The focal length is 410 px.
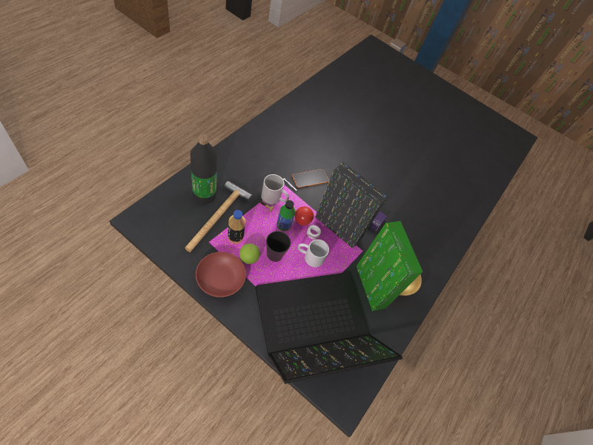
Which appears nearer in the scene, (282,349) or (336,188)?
(282,349)

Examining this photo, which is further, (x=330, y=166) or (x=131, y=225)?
(x=330, y=166)

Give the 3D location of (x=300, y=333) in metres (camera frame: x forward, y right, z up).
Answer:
(1.331, 0.013, -0.360)

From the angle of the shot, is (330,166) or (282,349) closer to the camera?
(282,349)

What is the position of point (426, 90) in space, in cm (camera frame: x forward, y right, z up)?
(214.9, 68.3, 69.0)

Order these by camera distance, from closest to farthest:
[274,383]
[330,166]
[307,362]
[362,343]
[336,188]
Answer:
[307,362] < [362,343] < [336,188] < [330,166] < [274,383]

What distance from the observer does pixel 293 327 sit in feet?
4.388

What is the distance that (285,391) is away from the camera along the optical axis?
1.910m

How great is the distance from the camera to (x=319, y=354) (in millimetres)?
1234

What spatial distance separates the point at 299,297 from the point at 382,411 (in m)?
0.931

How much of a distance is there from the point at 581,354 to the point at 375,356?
5.877ft

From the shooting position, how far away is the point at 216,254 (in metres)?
1.406

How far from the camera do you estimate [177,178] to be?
1.581 meters

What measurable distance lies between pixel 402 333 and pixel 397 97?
4.020 feet

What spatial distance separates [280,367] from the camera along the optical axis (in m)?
1.162

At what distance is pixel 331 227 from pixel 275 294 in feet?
1.155

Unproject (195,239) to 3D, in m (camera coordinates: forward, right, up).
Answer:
(1.428, -0.353, -0.061)

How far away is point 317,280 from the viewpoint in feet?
4.730

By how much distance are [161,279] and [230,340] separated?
0.476m

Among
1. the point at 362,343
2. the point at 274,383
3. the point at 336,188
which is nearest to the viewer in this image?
the point at 362,343

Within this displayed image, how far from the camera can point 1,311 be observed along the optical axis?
187.8cm

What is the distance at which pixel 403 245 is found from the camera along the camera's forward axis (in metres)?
1.228

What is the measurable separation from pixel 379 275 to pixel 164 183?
866mm
